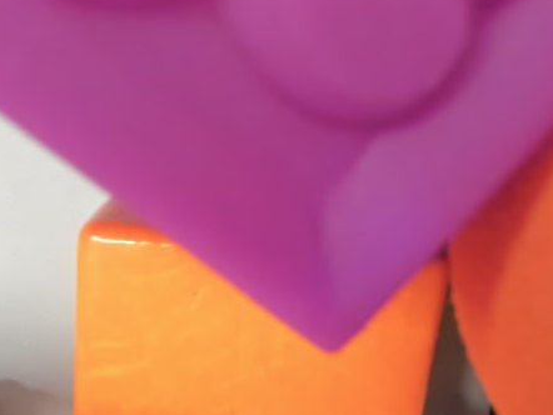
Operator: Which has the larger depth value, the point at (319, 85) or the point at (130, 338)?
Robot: The point at (130, 338)
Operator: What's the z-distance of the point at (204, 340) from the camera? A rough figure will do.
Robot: Around 78 mm
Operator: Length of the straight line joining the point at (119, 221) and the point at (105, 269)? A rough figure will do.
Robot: Around 6 mm
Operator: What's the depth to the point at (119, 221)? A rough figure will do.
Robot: Around 76 mm
